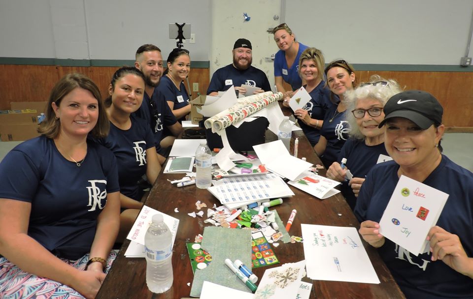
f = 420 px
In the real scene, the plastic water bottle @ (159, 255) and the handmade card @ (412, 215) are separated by seventy-four centimetres, point to point.
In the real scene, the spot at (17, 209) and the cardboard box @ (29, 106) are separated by three hundred thirty-one centimetres, point to point.
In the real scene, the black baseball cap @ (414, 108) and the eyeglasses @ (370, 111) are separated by forty-nine centimetres, point to point.
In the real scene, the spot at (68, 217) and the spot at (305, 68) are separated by one hundred eighty-six centimetres, point to point.
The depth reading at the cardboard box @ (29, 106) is four hundred thirty-five centimetres.
